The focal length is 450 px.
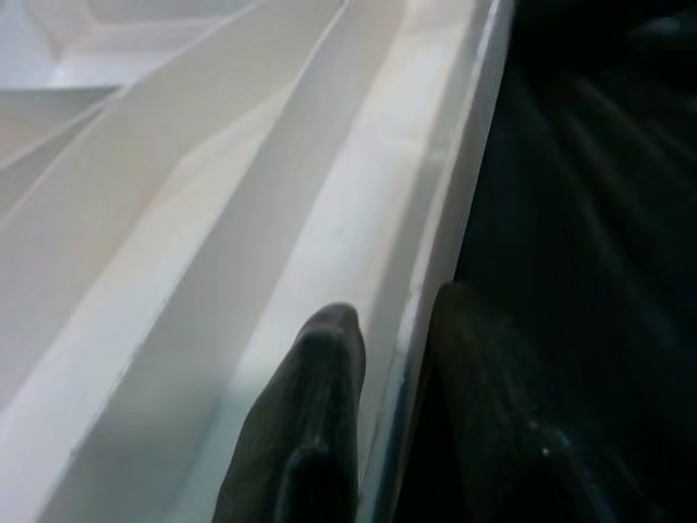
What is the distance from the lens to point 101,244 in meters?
0.18

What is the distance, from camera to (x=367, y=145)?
0.19m

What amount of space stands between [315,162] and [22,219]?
11.0cm

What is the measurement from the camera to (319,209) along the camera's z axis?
178mm

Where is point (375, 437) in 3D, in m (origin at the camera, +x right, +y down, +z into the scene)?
(0.004, 0.031, 0.078)

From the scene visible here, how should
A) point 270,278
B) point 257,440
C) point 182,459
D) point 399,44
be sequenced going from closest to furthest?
point 257,440 → point 182,459 → point 270,278 → point 399,44

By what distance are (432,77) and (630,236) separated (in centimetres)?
10.8

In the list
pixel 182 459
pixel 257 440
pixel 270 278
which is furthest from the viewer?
pixel 270 278

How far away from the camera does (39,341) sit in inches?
6.41

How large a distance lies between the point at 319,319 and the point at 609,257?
0.329 ft

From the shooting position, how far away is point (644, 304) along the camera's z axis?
12.7 centimetres

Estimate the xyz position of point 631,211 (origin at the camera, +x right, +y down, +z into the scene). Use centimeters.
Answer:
(9.0, -1.6, 14.3)

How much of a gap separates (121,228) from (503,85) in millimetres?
173

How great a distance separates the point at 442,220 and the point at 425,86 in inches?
4.21

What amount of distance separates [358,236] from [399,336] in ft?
0.28

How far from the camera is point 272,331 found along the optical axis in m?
0.15

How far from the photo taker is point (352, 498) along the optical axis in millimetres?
63

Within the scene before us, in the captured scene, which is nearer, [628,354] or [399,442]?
[399,442]

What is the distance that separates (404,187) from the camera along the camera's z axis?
0.17 metres

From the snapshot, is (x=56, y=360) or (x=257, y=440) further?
(x=56, y=360)

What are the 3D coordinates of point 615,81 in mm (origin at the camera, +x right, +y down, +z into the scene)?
(104, -71, 173)

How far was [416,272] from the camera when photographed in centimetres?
9.5

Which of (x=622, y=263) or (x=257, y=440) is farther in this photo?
(x=622, y=263)
